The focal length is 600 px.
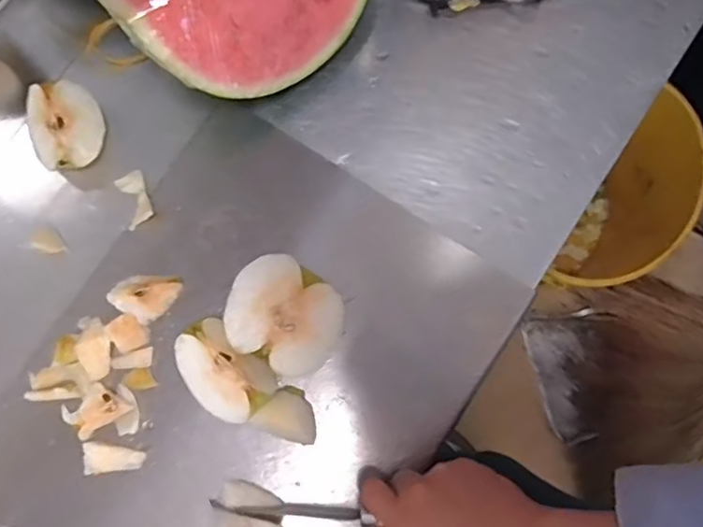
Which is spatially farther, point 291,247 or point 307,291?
point 291,247

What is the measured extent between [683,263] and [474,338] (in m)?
0.992

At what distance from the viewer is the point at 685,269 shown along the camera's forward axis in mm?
1273

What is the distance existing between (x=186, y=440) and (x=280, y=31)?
0.311 meters

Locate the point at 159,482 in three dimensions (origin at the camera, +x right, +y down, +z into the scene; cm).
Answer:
(-14.3, 16.3, 44.1)

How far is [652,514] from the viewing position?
0.347 metres

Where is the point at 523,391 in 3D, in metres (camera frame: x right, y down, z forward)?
(0.350, 0.260, 1.256)

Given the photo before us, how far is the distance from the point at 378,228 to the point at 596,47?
0.239 metres

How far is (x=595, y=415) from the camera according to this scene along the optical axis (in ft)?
3.950

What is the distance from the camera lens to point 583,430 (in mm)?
1221

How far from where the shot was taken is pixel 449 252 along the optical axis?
0.479 m

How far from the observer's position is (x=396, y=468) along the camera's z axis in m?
0.452

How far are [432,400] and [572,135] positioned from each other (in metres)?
0.243

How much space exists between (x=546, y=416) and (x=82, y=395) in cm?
101.9

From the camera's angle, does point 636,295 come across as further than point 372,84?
Yes

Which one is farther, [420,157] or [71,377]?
[420,157]

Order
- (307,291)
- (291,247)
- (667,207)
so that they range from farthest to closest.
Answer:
(667,207)
(291,247)
(307,291)

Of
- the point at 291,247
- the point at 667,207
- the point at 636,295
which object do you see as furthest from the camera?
the point at 636,295

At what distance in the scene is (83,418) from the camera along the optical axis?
1.420 ft

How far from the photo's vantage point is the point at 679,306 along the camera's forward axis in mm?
1118

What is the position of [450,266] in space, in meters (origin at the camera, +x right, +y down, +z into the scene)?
(0.076, 0.003, 0.477)

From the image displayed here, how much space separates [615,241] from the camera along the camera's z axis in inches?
49.01

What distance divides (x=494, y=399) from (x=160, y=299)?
950 millimetres
